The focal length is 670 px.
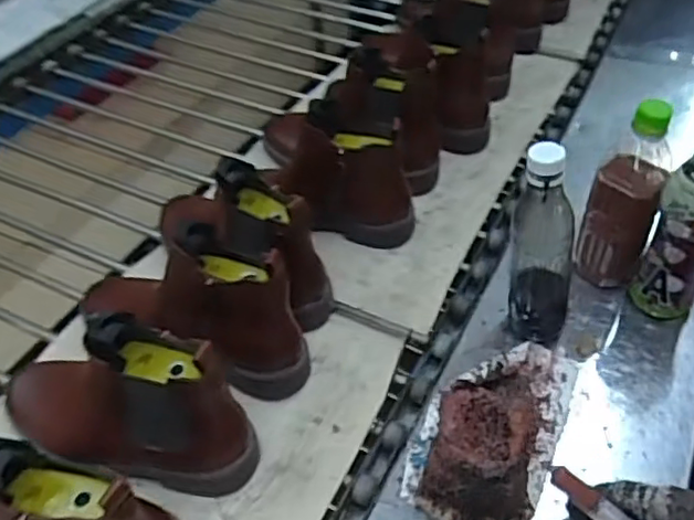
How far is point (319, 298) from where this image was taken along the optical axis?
687mm

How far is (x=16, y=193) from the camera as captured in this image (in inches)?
36.11

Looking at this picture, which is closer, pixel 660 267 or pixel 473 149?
pixel 660 267

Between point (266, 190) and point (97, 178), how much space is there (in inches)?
14.36

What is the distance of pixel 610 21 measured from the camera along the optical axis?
1.12 metres

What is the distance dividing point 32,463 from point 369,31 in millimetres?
926

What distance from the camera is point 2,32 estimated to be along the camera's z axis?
3.722 feet

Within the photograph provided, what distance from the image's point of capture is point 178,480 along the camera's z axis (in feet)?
1.92

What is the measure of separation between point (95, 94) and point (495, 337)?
0.75 metres

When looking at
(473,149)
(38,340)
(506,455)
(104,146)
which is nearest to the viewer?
(506,455)

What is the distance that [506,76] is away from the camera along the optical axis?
3.225ft

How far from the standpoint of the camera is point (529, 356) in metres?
0.61

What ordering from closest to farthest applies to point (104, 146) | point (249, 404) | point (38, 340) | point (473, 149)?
point (249, 404)
point (38, 340)
point (473, 149)
point (104, 146)

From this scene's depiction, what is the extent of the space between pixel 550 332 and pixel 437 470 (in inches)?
8.14

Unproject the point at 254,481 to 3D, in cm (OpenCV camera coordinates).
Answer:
(-8.1, 19.7, 59.8)

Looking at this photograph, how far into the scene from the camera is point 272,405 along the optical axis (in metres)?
0.65

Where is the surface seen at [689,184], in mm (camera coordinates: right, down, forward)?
(295, -65, 552)

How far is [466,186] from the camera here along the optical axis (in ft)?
2.79

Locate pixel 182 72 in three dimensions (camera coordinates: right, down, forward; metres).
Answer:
(-0.265, -0.306, 1.113)

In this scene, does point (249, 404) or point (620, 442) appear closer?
point (620, 442)

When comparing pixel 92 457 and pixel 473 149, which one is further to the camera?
pixel 473 149

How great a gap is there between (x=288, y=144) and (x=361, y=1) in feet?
1.66

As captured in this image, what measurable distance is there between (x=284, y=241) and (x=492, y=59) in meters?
0.56
